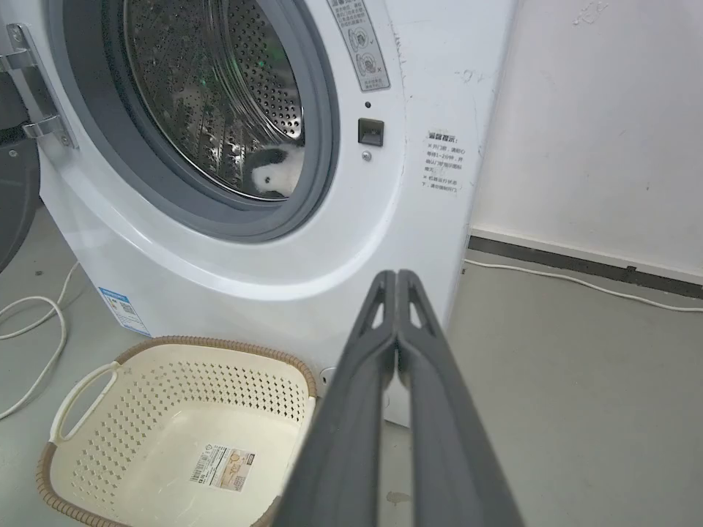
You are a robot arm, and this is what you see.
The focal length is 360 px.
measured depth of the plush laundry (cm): 57
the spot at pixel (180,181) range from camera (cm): 51
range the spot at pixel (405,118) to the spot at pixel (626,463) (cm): 64
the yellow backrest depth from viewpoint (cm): not in view
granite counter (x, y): not in the image
